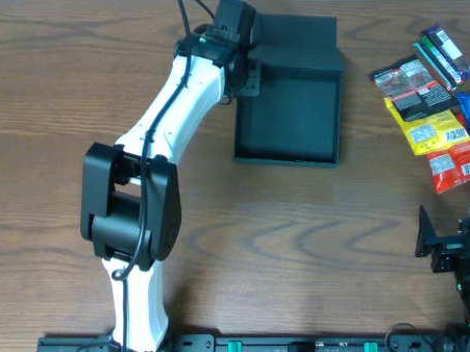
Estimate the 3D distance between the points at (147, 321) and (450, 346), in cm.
43.2
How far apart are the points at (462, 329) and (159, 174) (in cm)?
49.9
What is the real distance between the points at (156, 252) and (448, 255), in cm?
41.9
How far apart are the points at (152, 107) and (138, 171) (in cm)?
7.9
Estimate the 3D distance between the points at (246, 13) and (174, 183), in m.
0.320
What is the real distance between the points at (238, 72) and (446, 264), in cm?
41.9
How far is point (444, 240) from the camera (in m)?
0.698
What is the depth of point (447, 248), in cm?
69.0
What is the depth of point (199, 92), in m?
0.575
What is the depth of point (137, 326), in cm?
62.6
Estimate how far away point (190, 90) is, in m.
0.571
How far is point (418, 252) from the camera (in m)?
0.731
